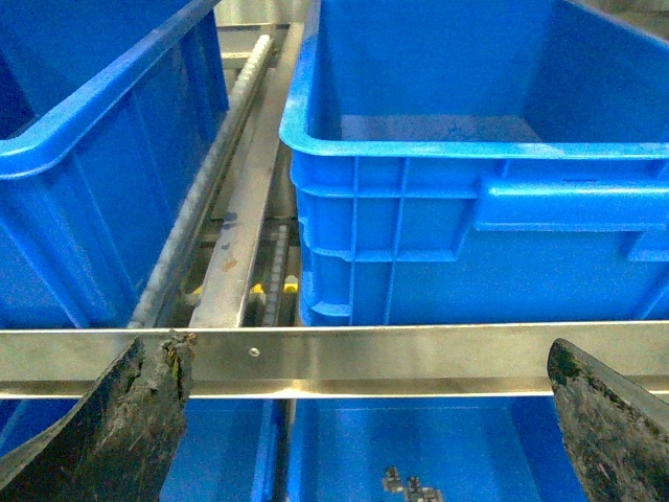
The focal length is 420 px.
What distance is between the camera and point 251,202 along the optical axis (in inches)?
17.64

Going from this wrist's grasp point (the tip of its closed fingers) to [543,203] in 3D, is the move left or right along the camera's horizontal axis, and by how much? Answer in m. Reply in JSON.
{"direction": "right", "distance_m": 0.105}

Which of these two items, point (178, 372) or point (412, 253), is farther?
point (412, 253)

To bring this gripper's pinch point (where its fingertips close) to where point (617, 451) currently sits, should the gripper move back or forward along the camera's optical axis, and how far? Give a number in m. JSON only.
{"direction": "back", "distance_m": 0.023}

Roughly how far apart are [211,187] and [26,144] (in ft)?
0.84

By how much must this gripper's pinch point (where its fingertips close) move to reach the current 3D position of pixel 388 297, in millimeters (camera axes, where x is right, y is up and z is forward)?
(29, -6, 184)

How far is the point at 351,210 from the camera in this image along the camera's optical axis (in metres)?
0.25

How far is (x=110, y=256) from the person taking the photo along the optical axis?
301mm

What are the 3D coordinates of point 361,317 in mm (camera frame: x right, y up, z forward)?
(19, -46, 307)

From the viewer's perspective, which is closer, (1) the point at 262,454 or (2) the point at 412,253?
(2) the point at 412,253

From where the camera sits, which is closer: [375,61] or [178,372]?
[178,372]

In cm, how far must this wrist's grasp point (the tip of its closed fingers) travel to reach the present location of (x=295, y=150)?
14.9

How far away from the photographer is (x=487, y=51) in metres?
0.56

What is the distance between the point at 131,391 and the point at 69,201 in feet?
0.73

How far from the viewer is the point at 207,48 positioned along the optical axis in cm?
51.3

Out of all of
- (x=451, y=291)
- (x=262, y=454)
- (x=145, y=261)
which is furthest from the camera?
(x=262, y=454)

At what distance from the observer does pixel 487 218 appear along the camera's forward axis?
231 mm

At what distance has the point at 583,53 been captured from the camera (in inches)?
18.28

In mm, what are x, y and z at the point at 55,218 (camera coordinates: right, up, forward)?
(-165, 22, 245)

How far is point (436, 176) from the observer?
227 mm

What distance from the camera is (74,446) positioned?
2.57 inches

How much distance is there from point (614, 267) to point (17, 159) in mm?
354

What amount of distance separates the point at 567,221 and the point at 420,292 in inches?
3.99

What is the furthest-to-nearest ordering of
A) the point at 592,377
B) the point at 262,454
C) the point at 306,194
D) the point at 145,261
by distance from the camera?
1. the point at 262,454
2. the point at 145,261
3. the point at 306,194
4. the point at 592,377

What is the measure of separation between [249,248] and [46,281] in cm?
15.7

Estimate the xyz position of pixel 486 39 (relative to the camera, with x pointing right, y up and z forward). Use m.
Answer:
(0.203, 0.288, 0.551)
